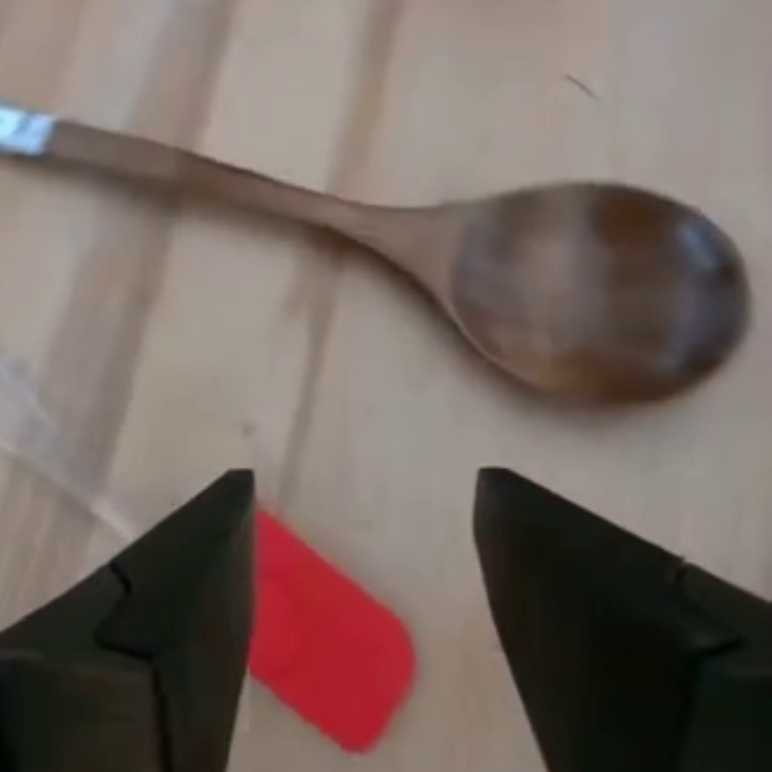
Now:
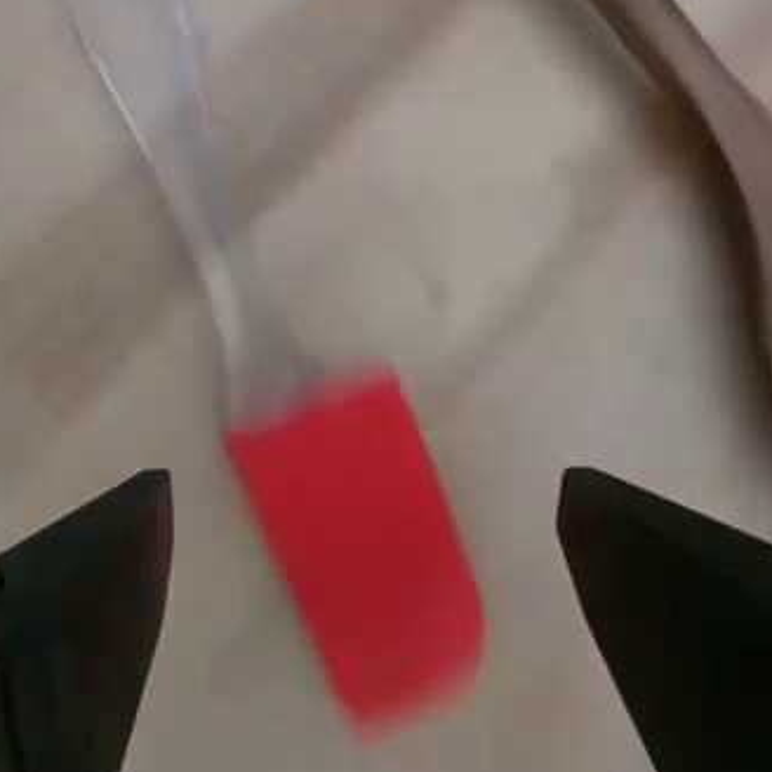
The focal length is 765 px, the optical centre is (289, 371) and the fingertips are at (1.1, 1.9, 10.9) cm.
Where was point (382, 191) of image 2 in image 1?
[179, 389]
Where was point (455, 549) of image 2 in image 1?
[371, 600]
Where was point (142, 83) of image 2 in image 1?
out of view
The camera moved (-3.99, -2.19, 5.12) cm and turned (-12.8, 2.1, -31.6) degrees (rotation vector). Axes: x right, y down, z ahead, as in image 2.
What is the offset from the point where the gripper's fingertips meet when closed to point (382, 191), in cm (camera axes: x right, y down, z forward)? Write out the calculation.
Match in image 1: (179, 389)
Lens distortion: small
Corrected for the turn = (179, 389) rotated by (12.8, -2.1, 31.6) degrees = (202, 153)
Shift in x = 202 - 382 = -180 px
Pixels from centre = 202 - 289 = -87 px
Depth = (focal length · move right - pixels from centre · move ahead) / shift = (765 · (-3.99) - (-87) · 5.12) / (-180) = (-3052.35 - (-445.44)) / (-180) = -2606.91 / (-180) = 14.5 cm
Right of the camera = (x - centre x) · depth / focal length = (382 - 289) · 14.5 / 765 = 1.8 cm
Down from the camera = (y - centre y) · depth / focal length = (191 - 371) · 14.5 / 765 = -3.4 cm
From the fingertips = (right, down, depth) - fingertips = (1.8, -3.4, 14.5) - (1.1, 1.9, 10.9) = (0.7, -5.3, 3.6) cm
Is that point where the fingertips would close? no
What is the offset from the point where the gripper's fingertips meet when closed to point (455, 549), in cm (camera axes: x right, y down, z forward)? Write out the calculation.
Match in image 1: (371, 600)
Lens distortion: small
Corrected for the turn = (371, 600) rotated by (12.8, -2.1, 31.6) degrees = (260, 432)
Shift in x = 260 - 455 = -195 px
Pixels from centre = 260 - 289 = -29 px
Depth = (focal length · move right - pixels from centre · move ahead) / shift = (765 · (-3.99) - (-29) · 5.12) / (-195) = (-3052.35 - (-148.48)) / (-195) = -2903.87 / (-195) = 14.9 cm
Right of the camera = (x - centre x) · depth / focal length = (455 - 289) · 14.9 / 765 = 3.2 cm
Down from the camera = (y - centre y) · depth / focal length = (549 - 371) · 14.9 / 765 = 3.5 cm
From the fingertips = (right, down, depth) - fingertips = (3.2, 3.5, 14.9) - (1.1, 1.9, 10.9) = (2.1, 1.6, 4.0) cm
Is that point where the fingertips would close? no
